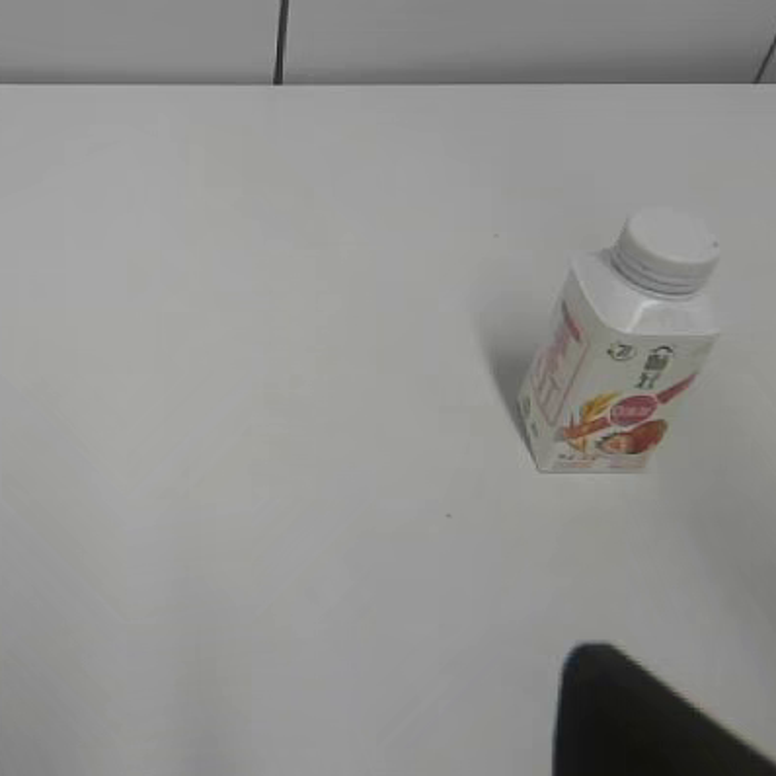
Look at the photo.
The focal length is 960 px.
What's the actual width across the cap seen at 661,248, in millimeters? 33
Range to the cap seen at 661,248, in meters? 0.340
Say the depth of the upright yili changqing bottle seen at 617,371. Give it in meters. 0.363
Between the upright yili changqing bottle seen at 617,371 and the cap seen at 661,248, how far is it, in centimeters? 4.8
